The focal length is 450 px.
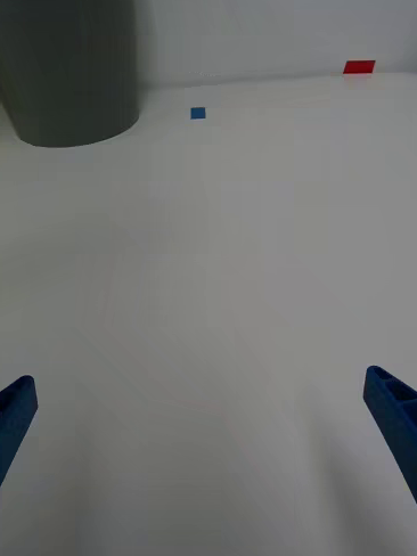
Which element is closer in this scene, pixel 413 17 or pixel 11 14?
pixel 11 14

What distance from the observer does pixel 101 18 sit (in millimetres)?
428

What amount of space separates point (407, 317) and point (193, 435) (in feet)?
0.52

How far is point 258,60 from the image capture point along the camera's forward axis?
0.63 m

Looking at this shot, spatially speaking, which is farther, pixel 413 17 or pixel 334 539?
pixel 413 17

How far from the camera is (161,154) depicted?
48.0 cm

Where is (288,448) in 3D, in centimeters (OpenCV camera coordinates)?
(4.0, 8.5, 22.9)

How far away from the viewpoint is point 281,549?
19.6 centimetres

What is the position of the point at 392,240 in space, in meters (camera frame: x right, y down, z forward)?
(0.144, -0.029, 0.353)

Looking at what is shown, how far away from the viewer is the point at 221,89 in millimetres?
625

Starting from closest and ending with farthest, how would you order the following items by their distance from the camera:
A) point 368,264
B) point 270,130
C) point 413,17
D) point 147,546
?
point 147,546 → point 368,264 → point 270,130 → point 413,17

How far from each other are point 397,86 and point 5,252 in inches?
21.83

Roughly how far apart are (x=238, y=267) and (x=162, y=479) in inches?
6.40

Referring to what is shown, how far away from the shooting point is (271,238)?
0.36 metres

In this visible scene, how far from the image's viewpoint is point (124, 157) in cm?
47.6

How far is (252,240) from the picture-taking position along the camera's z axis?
0.36 meters

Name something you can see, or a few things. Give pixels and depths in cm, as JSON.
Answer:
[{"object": "gray bin", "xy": [59, 16], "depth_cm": 40.5}]

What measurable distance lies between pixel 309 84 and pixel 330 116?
0.388 feet
